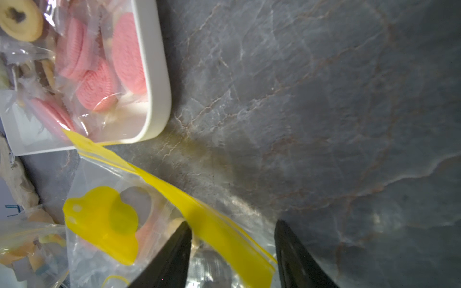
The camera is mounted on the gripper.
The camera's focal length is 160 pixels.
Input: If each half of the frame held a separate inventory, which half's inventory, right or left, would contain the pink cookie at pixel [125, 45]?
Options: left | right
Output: left
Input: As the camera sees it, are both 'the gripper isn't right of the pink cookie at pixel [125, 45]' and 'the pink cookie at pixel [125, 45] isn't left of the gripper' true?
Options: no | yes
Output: no
